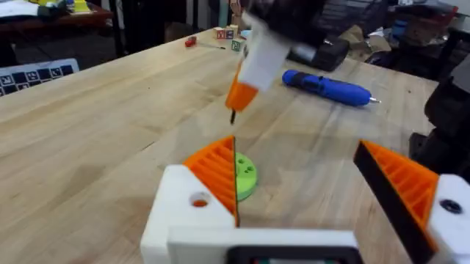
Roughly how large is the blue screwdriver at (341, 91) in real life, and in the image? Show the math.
Real span ≈ 24.6 cm
Edge pixels: (282, 77), (379, 101)
Span in pixels = √((379 − 282)² + (101 − 77)²) = 100 px
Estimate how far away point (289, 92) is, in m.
0.65
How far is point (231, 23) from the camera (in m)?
0.99
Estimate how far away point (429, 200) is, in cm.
11.3
